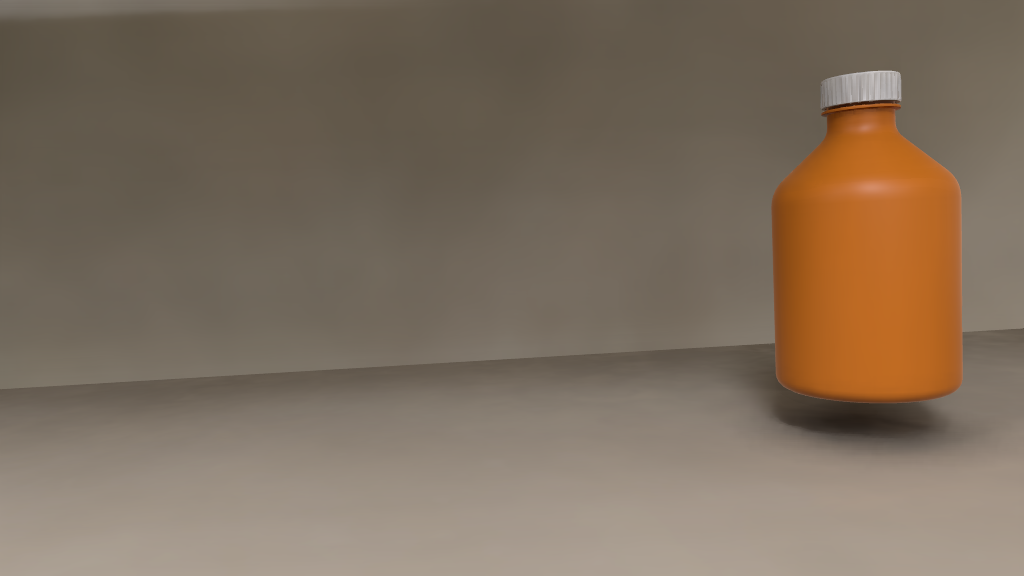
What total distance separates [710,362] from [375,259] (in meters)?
0.381

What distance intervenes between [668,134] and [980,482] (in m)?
0.565

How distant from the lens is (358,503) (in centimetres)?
38.3

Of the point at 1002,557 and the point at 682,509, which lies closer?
the point at 1002,557

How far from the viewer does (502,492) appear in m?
0.388

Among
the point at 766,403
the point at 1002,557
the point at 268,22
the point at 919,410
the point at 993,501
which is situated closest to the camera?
the point at 1002,557

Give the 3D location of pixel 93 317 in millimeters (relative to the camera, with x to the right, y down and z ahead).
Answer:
(-460, 32, 859)

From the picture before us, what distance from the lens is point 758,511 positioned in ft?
1.134

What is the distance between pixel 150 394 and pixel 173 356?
185 millimetres

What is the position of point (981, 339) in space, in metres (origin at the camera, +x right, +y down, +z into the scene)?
(0.443, 0.049, 0.739)

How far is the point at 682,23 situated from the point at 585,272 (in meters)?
0.292

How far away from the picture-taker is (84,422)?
1.948ft

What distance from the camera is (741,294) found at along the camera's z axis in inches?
34.73

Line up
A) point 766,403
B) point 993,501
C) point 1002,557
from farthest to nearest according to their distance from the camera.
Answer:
1. point 766,403
2. point 993,501
3. point 1002,557

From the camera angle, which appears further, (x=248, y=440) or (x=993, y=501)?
(x=248, y=440)

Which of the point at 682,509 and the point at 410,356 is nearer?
the point at 682,509

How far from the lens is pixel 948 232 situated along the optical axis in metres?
0.413

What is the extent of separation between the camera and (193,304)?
86.2 centimetres

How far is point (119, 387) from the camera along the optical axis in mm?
733

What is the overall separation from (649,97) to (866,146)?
45.7 cm

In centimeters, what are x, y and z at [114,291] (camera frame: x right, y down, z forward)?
(-43.6, 0.4, 85.8)

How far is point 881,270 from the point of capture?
1.341 feet

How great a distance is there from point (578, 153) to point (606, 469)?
511 millimetres
